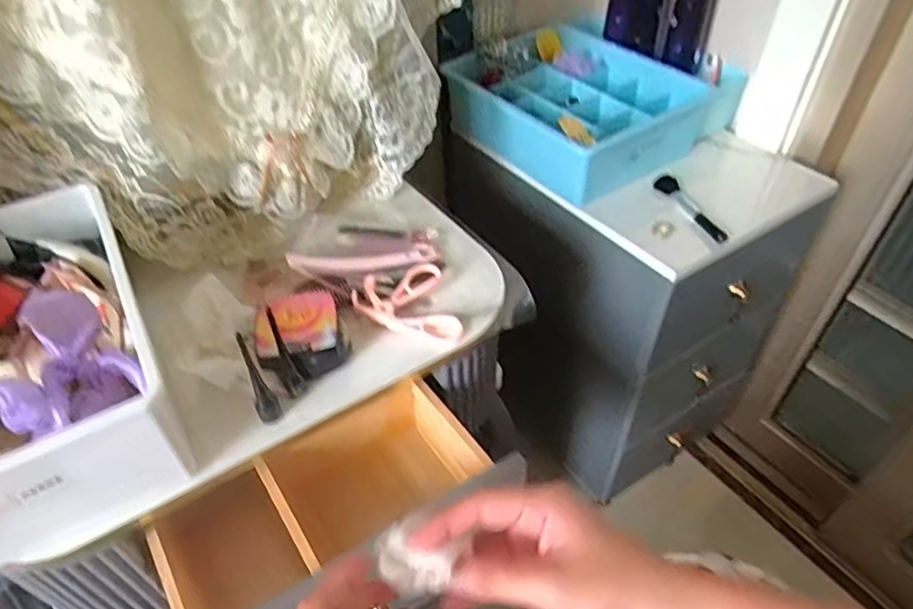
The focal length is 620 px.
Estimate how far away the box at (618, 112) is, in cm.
80.2
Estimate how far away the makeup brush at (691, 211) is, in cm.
68.3
